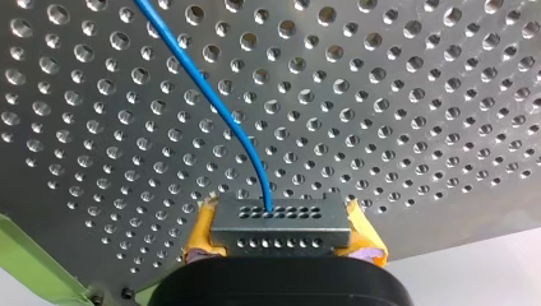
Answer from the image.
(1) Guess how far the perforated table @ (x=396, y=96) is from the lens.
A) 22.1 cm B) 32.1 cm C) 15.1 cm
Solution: A
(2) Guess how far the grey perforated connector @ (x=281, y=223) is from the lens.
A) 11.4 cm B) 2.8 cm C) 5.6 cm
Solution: A
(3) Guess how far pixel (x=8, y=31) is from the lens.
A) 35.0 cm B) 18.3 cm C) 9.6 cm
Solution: B
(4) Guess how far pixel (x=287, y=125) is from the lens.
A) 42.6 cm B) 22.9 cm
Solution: B
